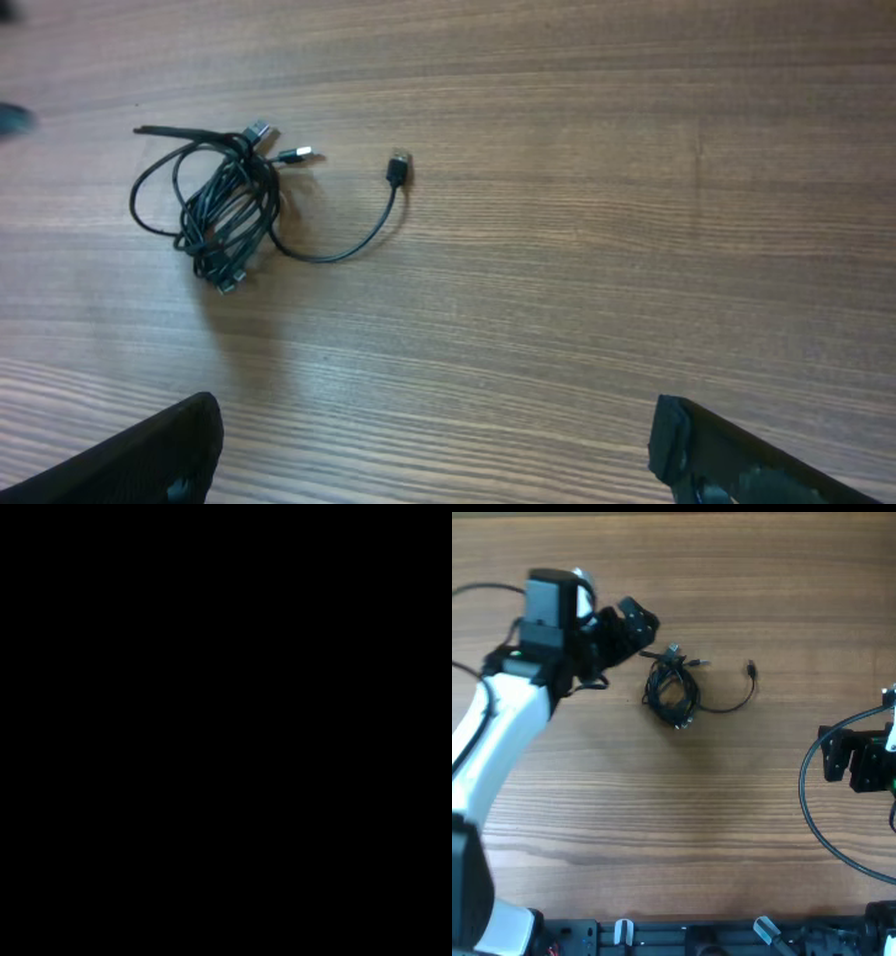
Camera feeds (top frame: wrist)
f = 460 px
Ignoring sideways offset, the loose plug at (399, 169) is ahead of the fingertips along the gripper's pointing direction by 27.3 cm.
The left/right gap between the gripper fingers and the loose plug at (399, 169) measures 3.6 cm left.
